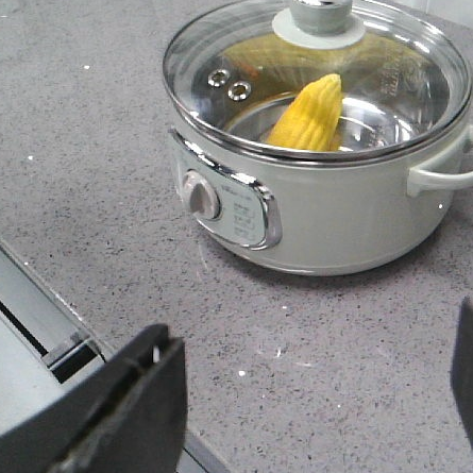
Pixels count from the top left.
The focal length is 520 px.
Out of the round lid knob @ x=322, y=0 and the pot @ x=343, y=210, the one positioned closer to the gripper's fingertips is the pot.
Toward the pot @ x=343, y=210, the corn @ x=305, y=128 needs a camera-frame move of 1 inch to the right, 3 inches down and 3 inches back.
